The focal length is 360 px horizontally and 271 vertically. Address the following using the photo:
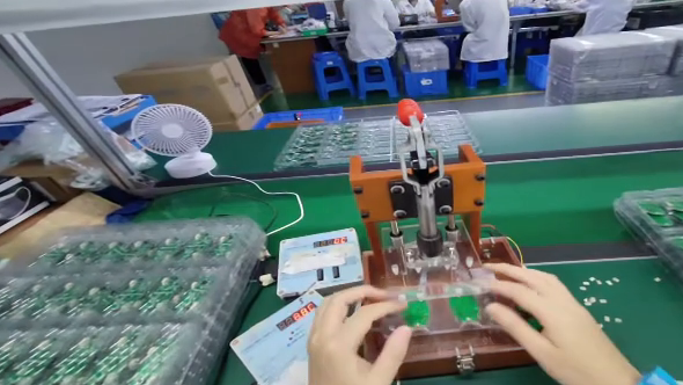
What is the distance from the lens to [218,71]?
2.081m

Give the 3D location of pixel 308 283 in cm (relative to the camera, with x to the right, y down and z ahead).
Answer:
(-4.0, 16.3, 52.0)

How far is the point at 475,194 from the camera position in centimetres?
33.2

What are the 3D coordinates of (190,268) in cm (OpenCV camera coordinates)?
(-20.5, 13.7, 55.8)

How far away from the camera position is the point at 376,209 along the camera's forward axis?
1.147ft

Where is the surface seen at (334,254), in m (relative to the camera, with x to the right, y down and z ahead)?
(-0.007, 0.119, 0.553)

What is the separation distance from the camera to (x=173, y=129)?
0.876 m

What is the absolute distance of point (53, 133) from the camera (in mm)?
914

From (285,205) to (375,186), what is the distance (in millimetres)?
463

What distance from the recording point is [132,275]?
0.572 m

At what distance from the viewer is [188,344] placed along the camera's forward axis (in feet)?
1.469

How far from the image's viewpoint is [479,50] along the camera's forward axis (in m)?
3.114

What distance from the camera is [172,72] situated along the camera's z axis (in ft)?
6.701
